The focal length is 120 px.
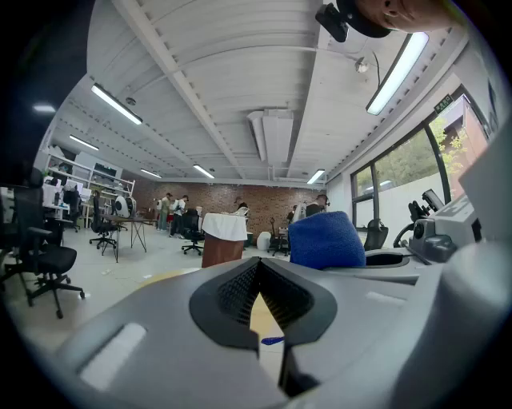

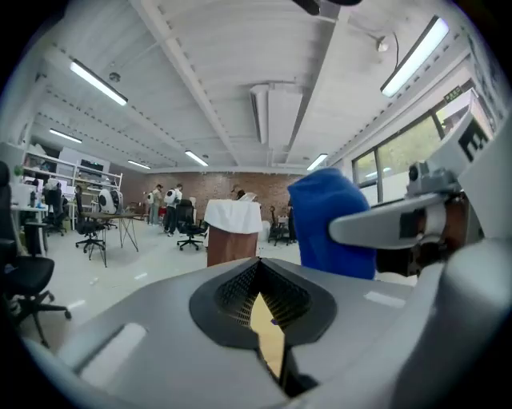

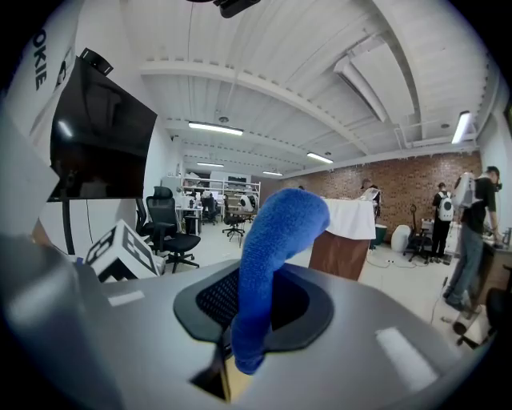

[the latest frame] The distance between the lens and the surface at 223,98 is 1.75m.
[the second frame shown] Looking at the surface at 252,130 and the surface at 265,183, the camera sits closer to the surface at 252,130.
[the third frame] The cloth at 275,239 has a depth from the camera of 0.08m.
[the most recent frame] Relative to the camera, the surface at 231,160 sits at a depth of 4.71m.
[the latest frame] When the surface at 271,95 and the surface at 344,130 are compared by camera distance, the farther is the surface at 344,130.
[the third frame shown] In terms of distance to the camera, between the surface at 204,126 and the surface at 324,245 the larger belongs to the surface at 204,126.
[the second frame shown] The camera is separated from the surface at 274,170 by 4.36m.
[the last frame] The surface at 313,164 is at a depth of 4.64m.
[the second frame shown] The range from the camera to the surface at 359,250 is 0.08m.
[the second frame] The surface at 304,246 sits 0.11m from the camera.
